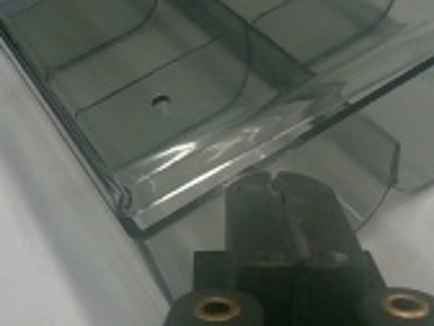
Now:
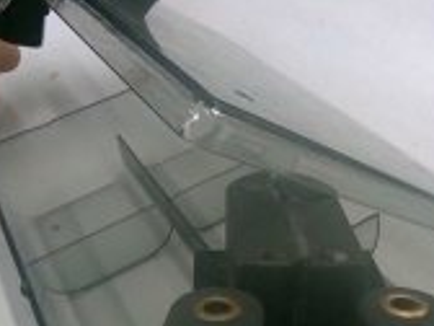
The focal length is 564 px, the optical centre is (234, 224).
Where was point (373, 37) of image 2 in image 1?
out of view
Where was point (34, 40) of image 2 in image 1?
out of view
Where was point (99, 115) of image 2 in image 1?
out of view
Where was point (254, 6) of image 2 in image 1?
out of view
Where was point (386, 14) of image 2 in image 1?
out of view
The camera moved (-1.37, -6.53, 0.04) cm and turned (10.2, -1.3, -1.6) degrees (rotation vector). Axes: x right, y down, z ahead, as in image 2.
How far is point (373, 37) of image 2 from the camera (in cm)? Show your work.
In image 1: out of view, so can't triangulate
Estimated depth ~ 35.4 cm
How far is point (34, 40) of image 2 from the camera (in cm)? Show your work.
In image 1: out of view, so can't triangulate
Estimated depth ~ 22.3 cm
